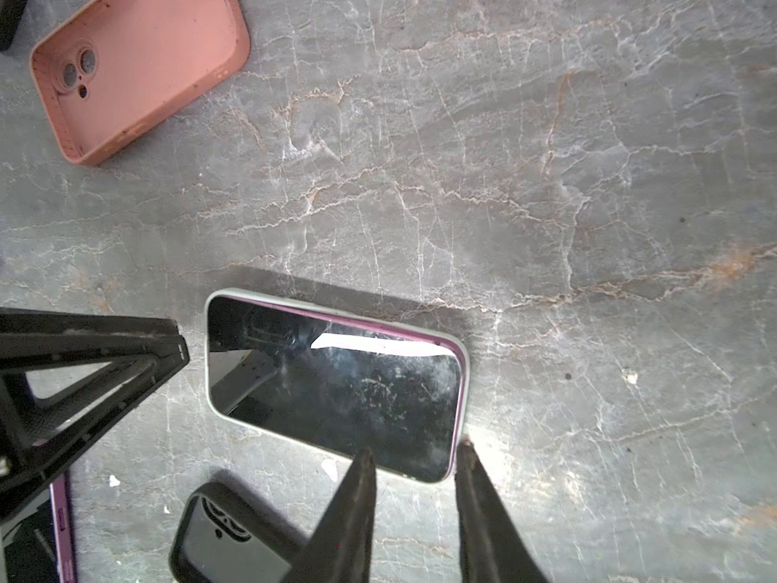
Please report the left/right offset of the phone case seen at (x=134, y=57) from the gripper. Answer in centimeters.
Left by 16.9 centimeters.

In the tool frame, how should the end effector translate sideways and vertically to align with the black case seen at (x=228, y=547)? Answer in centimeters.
Left by 11.8 centimeters, then down by 15.2 centimeters.

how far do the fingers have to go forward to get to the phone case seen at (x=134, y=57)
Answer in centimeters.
17.8 centimeters.

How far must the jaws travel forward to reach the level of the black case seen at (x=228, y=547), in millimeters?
56 millimeters.

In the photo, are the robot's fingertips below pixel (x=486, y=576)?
No.

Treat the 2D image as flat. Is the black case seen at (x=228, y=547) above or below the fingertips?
Below.

